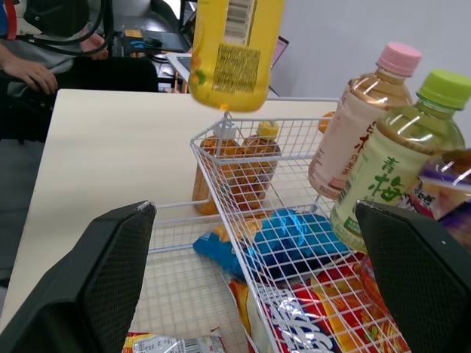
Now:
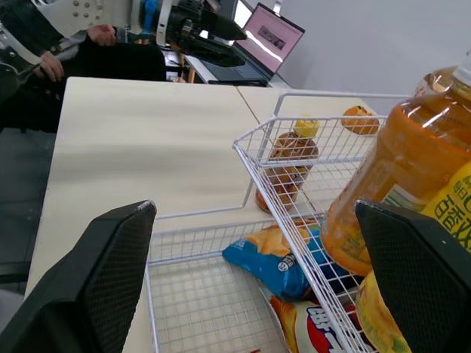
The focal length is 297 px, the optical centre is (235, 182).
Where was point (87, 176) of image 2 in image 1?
[72, 179]
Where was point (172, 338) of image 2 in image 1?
[141, 318]
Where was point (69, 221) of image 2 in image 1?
[53, 218]
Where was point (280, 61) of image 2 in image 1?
hidden
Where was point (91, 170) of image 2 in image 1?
[76, 173]
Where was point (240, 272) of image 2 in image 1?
[208, 262]
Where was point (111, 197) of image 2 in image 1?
[93, 197]
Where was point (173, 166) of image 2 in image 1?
[153, 169]
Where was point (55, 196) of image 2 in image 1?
[42, 196]
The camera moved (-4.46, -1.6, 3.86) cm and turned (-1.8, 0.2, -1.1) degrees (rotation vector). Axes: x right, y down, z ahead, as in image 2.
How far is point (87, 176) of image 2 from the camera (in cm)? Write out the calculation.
In image 1: (72, 179)
Lens distortion: small
With the camera's turn undone = (72, 179) rotated by (1.8, -0.2, 1.1) degrees = (71, 166)
Disparity in x = 71 - 87 = -16 px
Pixels from centre = 71 - 235 = -164 px
Depth = (focal length * move right - pixels from centre * move ahead) / disparity = (297 * (-4.46) - (-164) * 3.86) / (-16) = (-1324.62 - (-633.04)) / (-16) = -691.58 / (-16) = 43.2 cm
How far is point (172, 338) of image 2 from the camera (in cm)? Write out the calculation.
In image 1: (141, 318)
Lens distortion: small
With the camera's turn undone = (141, 318) rotated by (1.8, -0.2, 1.1) degrees = (139, 305)
Disparity in x = 139 - 172 = -33 px
Pixels from centre = 139 - 235 = -96 px
Depth = (focal length * move right - pixels from centre * move ahead) / disparity = (297 * (-4.46) - (-96) * 3.86) / (-33) = (-1324.62 - (-370.56)) / (-33) = -954.06 / (-33) = 28.9 cm
